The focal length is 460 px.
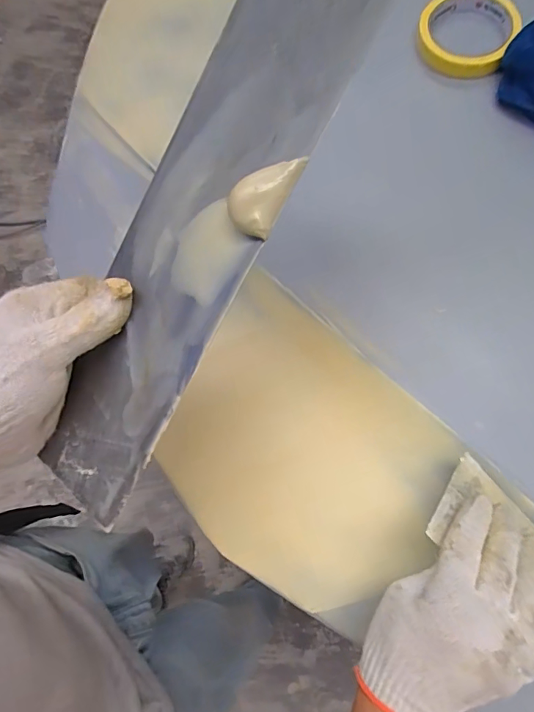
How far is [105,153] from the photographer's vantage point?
0.54m

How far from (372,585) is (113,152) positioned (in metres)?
0.51

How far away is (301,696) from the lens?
3.703 feet

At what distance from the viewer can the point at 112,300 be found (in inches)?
11.16

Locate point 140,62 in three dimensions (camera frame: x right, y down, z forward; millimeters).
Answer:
(-146, -342, 576)

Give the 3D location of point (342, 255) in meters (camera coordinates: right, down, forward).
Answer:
(0.084, -0.107, 0.501)

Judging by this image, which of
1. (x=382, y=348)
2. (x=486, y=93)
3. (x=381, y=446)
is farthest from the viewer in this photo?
(x=382, y=348)

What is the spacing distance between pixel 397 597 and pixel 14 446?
0.883 ft

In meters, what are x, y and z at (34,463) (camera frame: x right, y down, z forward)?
(-0.706, 0.335, 1.433)

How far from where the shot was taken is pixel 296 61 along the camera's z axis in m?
0.26

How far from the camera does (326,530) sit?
1.291ft

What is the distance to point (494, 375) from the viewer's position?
538 mm

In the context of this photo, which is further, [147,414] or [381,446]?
[381,446]

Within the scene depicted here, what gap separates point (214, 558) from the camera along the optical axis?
4.191ft

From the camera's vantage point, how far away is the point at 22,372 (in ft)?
0.85

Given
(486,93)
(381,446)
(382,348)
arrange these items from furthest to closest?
(382,348) > (486,93) > (381,446)

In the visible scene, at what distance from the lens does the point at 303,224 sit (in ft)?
1.58

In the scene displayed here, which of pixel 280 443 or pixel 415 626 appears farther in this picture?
pixel 280 443

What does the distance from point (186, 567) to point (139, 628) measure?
0.80 metres

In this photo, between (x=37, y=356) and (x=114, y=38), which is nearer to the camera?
(x=37, y=356)

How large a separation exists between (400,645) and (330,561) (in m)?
0.11

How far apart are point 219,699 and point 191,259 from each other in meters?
0.55

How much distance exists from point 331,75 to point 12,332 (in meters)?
0.22
